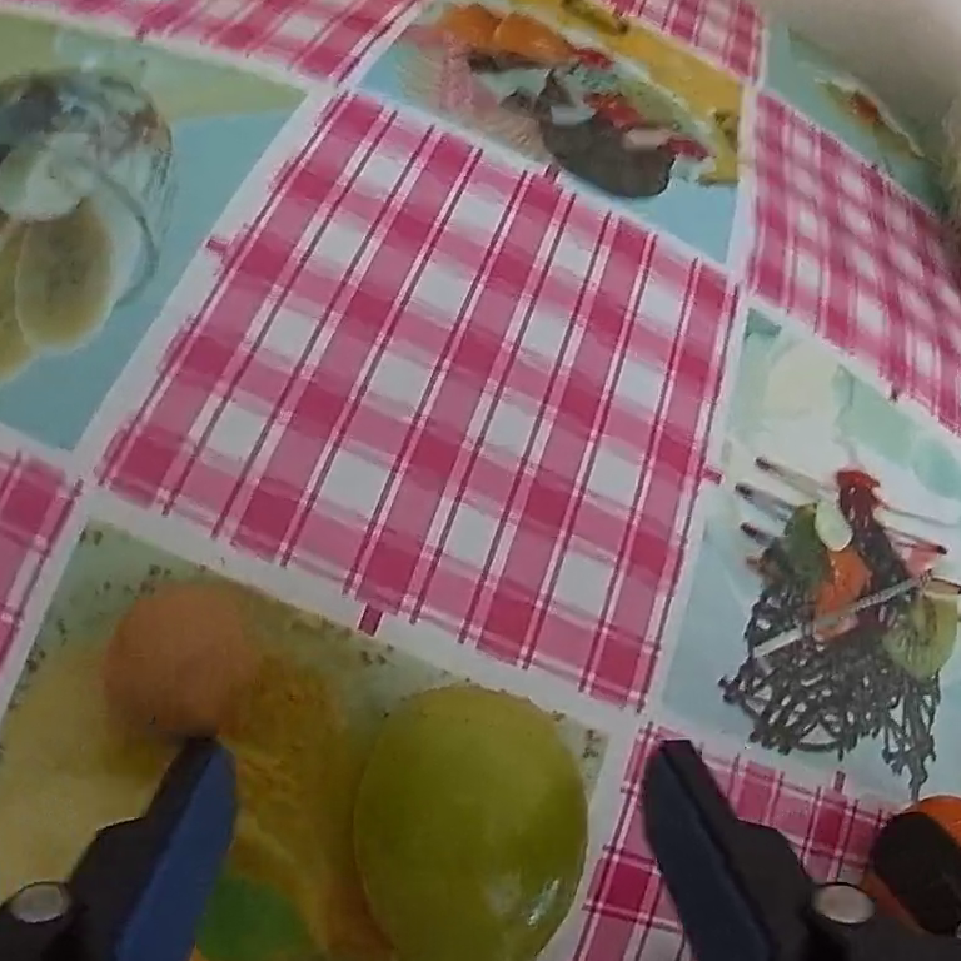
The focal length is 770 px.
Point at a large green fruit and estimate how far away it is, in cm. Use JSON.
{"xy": [472, 836], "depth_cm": 11.0}
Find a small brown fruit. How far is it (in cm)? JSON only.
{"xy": [182, 661], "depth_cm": 11.9}
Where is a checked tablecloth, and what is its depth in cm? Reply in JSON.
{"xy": [438, 348], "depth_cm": 16.8}
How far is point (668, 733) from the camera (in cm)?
15.9
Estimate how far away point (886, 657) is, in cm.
18.2
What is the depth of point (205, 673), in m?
0.12
